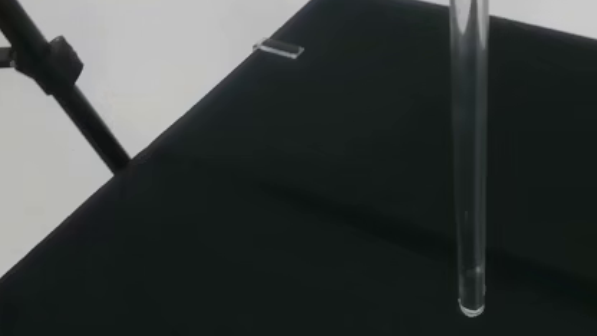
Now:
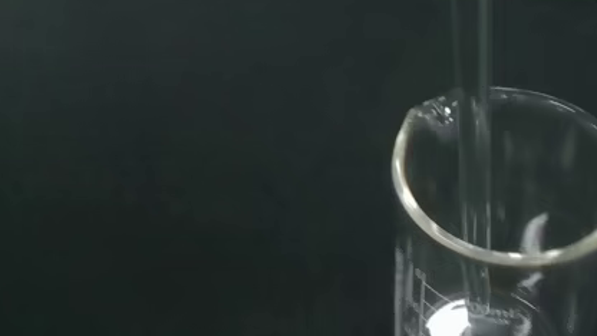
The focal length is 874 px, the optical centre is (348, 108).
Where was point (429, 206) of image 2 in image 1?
out of view
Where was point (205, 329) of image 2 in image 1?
out of view
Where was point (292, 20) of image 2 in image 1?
[286, 288]
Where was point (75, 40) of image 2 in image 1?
[114, 308]
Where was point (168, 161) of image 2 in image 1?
out of view
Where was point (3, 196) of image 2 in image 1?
out of view
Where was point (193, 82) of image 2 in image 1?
out of view
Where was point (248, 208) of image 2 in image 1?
out of view
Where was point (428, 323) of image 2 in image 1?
out of view
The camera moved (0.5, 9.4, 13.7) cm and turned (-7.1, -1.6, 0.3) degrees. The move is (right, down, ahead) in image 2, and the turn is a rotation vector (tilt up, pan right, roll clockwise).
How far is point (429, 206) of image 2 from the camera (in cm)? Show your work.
Same point in image 1: out of view, so can't triangulate
Depth by eye ≈ 27.0 cm
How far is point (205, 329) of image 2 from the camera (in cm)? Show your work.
Same point in image 1: out of view, so can't triangulate
Depth by eye ≈ 32.2 cm
